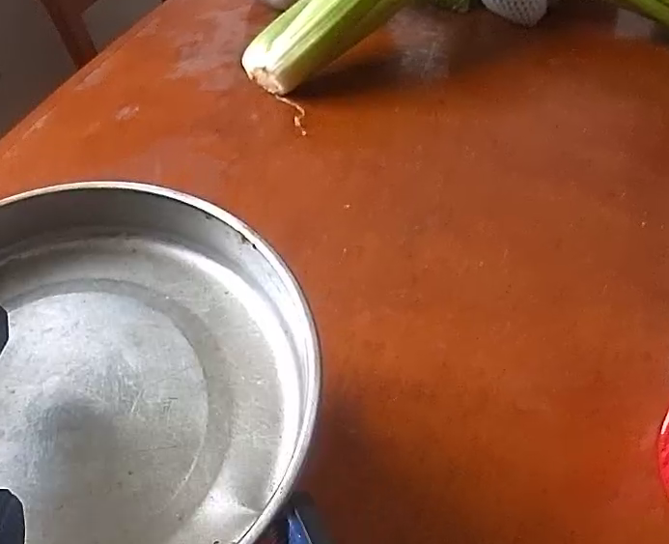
Checking: how far is the surface at column 506, row 351 from my camera right now? Round it.
10 in
Checking: how far is the surface at column 571, row 217 from my camera right now? Round it.
13 in
Checking: how far is the surface at column 221, row 376 from my camera right now? Round it.
6 in
Checking: how far is the surface at column 378, row 121 from my camera right now? Round it.
15 in
Checking: how far is the surface at column 57, row 489 from my camera right now? Round it.
5 in
Checking: how far is the surface at column 447, row 183 from my camera right now? Round it.
13 in
